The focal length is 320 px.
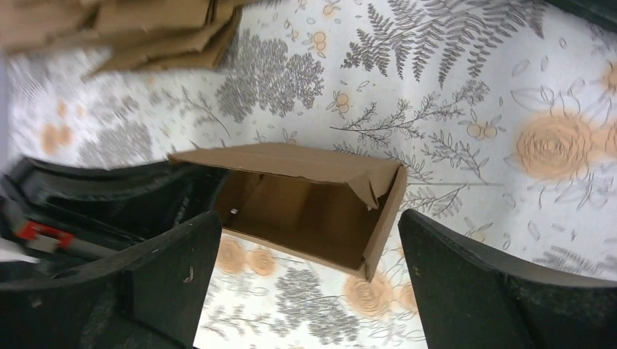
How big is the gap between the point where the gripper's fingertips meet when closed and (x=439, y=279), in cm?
6.4

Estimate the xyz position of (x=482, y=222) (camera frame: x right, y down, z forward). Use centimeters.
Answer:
(12.3, 3.2, 22.5)

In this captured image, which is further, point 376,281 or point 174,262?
point 376,281

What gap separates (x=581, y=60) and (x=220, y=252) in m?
0.34

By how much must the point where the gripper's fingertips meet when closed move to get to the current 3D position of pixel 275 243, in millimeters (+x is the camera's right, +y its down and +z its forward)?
(-23, 25, 60)

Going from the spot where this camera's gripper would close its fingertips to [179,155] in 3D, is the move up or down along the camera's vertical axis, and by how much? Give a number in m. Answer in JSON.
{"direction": "up", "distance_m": 0.034}

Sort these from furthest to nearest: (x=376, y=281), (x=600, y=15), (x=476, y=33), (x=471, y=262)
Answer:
(x=376, y=281), (x=476, y=33), (x=600, y=15), (x=471, y=262)

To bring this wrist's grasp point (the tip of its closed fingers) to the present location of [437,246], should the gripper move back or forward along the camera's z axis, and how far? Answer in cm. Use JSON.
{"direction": "back", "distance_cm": 4.4}

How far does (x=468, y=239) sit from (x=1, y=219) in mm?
201

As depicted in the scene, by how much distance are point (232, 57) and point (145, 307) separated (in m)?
0.28

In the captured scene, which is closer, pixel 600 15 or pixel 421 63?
pixel 600 15

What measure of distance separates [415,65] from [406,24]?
0.110 ft

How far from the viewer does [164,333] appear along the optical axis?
93mm

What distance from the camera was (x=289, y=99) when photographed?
29.0cm

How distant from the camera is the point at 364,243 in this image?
0.21 meters

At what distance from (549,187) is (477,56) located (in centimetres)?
10.2

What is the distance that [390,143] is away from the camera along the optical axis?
0.825ft

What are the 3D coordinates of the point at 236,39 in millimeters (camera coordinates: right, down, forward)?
(-75, -139, 313)

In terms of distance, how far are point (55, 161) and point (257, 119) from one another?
0.37 m

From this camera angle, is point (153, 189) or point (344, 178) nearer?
point (344, 178)

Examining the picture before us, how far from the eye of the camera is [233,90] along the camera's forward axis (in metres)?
0.32

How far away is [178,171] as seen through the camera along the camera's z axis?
20.6cm

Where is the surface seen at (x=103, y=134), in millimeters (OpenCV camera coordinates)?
(-274, -58, 412)

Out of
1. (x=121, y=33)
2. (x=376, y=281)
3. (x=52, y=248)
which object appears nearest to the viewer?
(x=52, y=248)

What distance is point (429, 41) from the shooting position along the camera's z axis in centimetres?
23.6

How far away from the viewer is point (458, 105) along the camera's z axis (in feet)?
0.75

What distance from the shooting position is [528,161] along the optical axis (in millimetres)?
212
